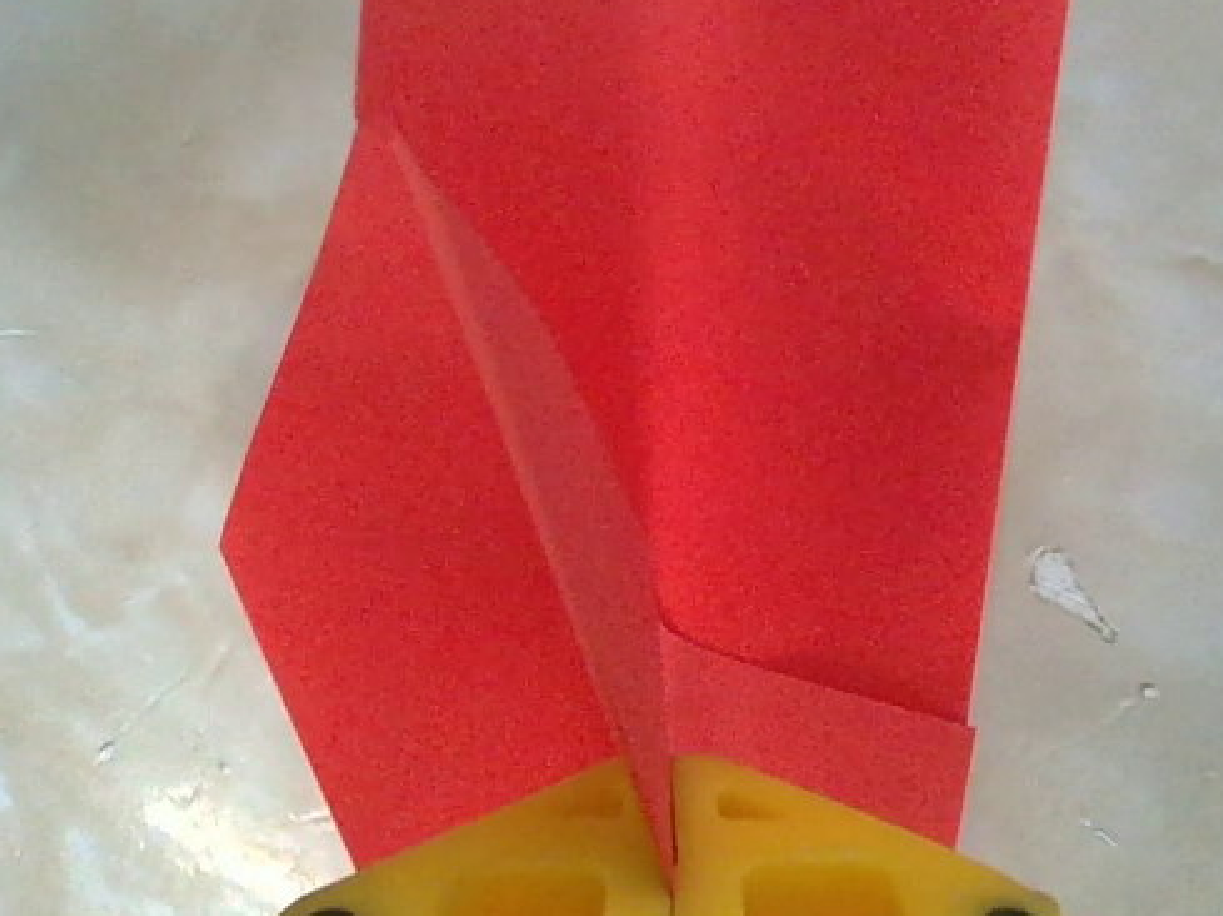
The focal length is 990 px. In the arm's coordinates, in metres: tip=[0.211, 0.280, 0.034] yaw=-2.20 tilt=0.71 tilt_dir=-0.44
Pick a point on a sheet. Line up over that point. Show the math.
Sheet: at (836, 251)
Where the gripper would land: (699, 780)
Offset right in the picture ≈ 0.019 m
Offset up in the picture ≈ 0.066 m
Picture right, in the arm's axes = (cos(yaw), sin(yaw)) = (cos(-2.20), sin(-2.20)) = (-0.589, -0.808)
Picture up, in the arm's axes = (-sin(yaw), cos(yaw)) = (0.808, -0.589)
Move = offset right × picture right + offset up × picture up = 0.019 × (-0.589, -0.808) + 0.066 × (0.808, -0.589) = (0.042, -0.054) m
Target = tip + move = (0.211, 0.280) + (0.042, -0.054) = (0.253, 0.226) m
Distance to move = √(0.042² + (-0.054)²) = 0.068 m
Lined up before the move (within 0.02 m)? 0.068 ≥ 0.02, so no
